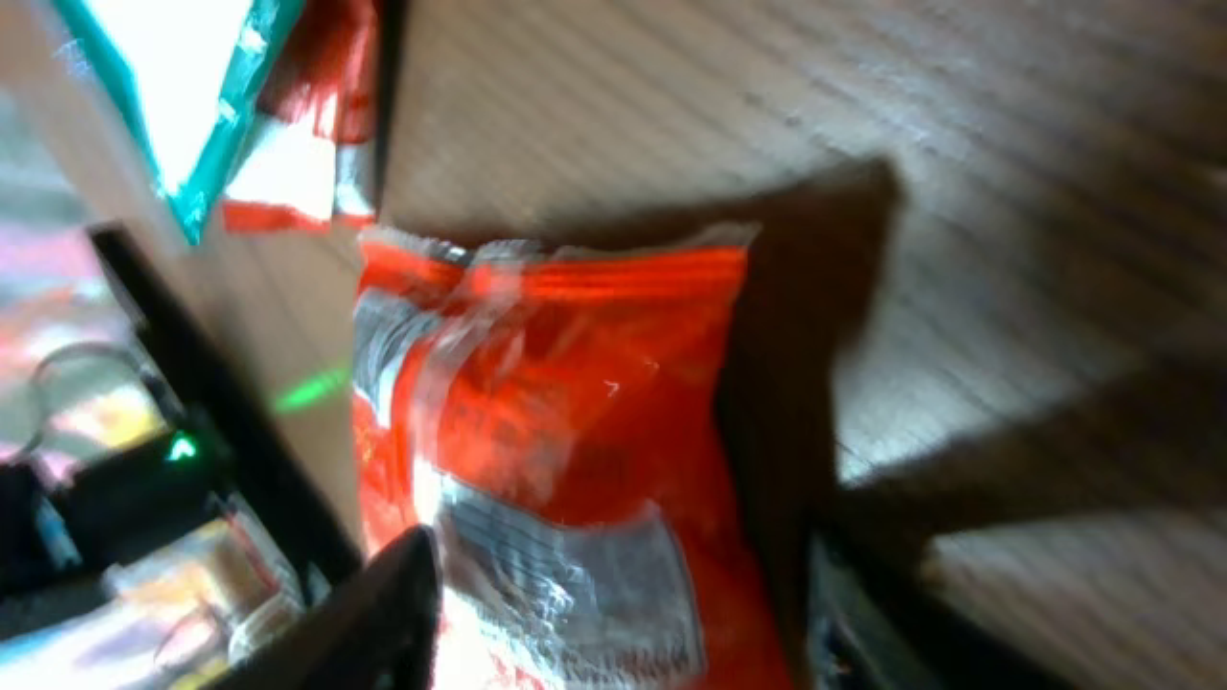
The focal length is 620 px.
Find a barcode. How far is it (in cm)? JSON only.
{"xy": [390, 319], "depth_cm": 11.2}
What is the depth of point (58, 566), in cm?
30.8
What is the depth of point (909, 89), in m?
0.06
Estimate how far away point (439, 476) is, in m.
0.09
